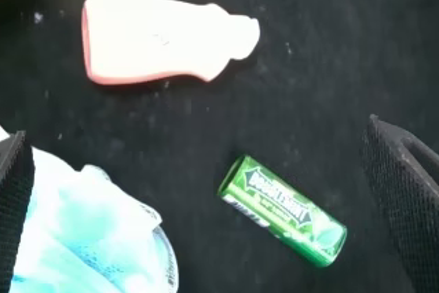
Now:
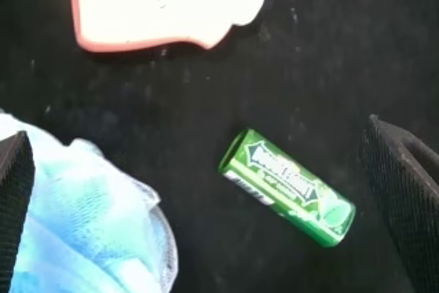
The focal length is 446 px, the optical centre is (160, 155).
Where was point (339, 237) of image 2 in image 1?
[331, 258]
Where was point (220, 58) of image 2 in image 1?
[219, 90]
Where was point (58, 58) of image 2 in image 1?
[69, 90]
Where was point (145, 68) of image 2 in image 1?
[149, 98]
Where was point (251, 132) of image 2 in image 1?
[247, 159]
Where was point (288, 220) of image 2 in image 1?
[283, 242]
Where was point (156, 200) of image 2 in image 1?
[158, 220]
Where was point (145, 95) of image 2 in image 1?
[149, 124]
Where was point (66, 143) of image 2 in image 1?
[78, 169]
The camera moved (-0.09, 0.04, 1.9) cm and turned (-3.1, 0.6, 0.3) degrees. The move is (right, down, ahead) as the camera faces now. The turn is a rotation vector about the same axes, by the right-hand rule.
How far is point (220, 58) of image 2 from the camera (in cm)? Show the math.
Match in image 1: (219, 90)
Lens distortion: small
With the camera's turn undone = (219, 90) rotated by (3.1, -0.6, -0.3) degrees = (214, 65)
Disparity in y = 65 - 58 = 7 px, too small to triangulate
Depth by eye ≈ 27.6 cm
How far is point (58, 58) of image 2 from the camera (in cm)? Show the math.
Match in image 1: (69, 90)
Lens distortion: small
With the camera's turn undone = (69, 90) rotated by (3.1, -0.6, -0.3) degrees = (63, 65)
Disparity in y = 65 - 58 = 7 px, too small to triangulate
Depth by eye ≈ 24.8 cm
